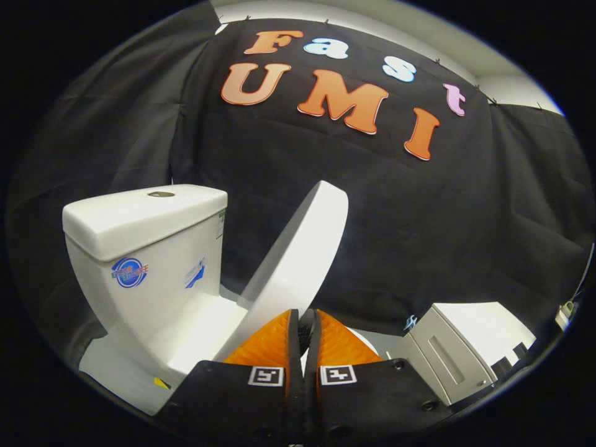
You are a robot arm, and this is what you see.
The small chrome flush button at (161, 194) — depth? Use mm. 317 mm
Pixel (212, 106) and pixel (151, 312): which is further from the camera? pixel (212, 106)
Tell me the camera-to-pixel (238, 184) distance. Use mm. 1141 mm
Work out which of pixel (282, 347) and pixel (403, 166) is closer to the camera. pixel (282, 347)
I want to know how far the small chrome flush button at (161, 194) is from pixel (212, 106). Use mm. 1113 mm
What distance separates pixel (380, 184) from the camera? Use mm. 1019 mm
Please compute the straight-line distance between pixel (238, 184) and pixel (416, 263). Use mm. 1258 mm
